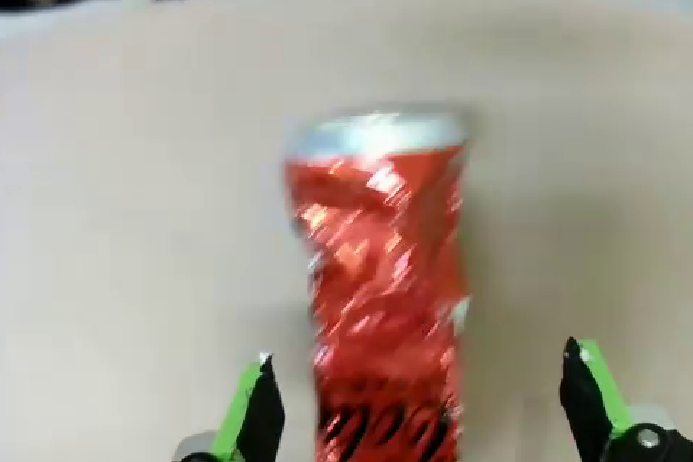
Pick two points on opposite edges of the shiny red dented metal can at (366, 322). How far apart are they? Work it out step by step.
Actual size: about 4.2 cm
Edges: (314, 323), (461, 321)
Apparent size = sqrt((461 - 314)^2 + (323 - 321)^2) = 147 px
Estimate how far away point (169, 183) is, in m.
0.184
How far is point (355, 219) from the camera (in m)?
0.132
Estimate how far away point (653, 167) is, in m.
0.164
